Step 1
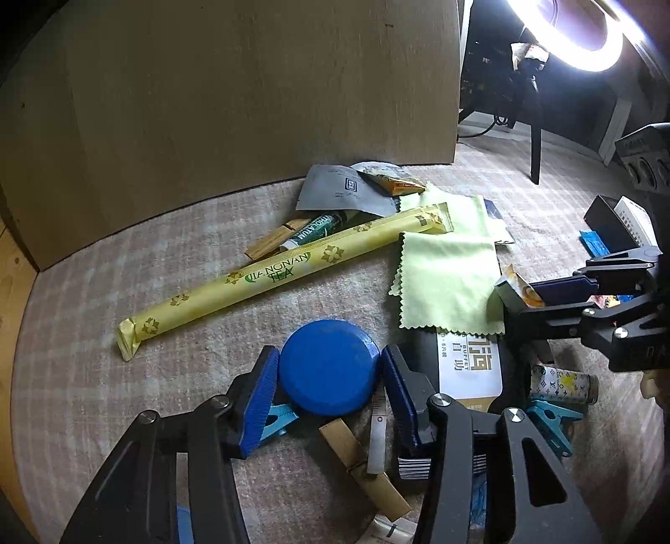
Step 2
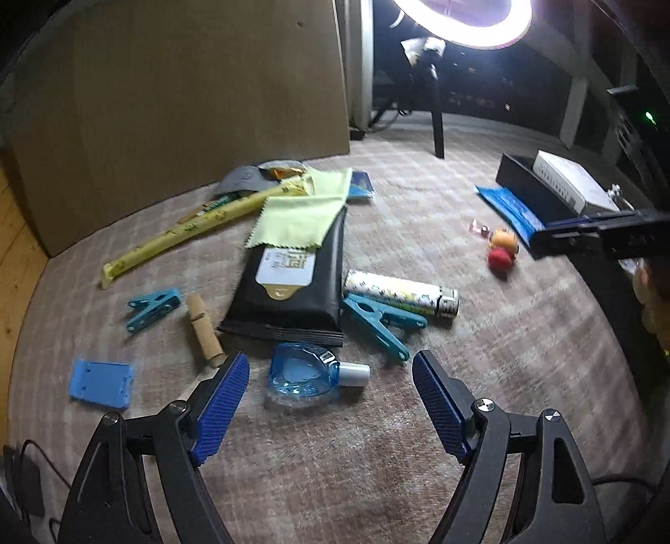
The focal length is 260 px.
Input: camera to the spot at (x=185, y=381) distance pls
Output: 140 mm
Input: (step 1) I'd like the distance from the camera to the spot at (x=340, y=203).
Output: 172 mm
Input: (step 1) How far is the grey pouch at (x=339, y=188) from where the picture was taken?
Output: 180 mm
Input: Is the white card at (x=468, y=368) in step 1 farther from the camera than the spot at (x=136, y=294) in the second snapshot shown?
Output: no
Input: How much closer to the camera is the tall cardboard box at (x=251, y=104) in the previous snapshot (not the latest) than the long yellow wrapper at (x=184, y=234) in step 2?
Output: 53 mm
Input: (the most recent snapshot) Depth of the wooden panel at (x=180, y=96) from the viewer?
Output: 216 mm
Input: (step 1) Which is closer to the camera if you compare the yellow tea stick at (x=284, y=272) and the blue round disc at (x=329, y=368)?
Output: the blue round disc
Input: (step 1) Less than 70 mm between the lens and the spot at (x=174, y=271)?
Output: no
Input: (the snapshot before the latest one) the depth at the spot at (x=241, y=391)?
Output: 82 mm
